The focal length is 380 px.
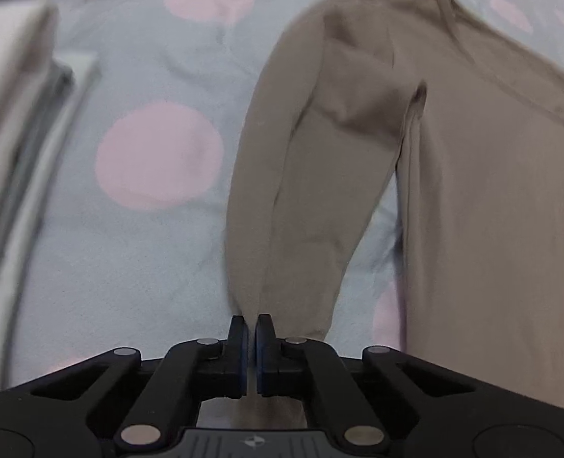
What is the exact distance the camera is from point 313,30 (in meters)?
0.227

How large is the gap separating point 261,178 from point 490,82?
0.228 m

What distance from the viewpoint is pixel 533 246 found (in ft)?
0.701

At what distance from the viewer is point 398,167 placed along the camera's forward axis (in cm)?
21.3

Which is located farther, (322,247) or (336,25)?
(336,25)

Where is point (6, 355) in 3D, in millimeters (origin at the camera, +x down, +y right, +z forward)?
(64, -137, 146)

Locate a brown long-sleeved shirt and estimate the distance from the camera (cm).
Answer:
[532,209], 22.4 cm

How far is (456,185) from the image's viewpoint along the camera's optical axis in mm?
216

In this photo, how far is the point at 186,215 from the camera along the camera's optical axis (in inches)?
7.41

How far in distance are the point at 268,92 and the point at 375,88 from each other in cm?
6.4

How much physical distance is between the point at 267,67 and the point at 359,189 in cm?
9.4

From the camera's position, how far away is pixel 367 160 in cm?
20.8

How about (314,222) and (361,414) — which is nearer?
(361,414)

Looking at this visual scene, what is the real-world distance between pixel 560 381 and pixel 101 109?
34.2 centimetres

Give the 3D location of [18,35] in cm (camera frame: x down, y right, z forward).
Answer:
(-9.5, -12.5, 13.3)

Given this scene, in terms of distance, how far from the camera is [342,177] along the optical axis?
199 mm

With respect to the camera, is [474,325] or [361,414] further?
[474,325]

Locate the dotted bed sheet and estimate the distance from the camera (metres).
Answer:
(159, 250), 0.180 metres

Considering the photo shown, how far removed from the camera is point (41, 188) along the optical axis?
0.169 meters
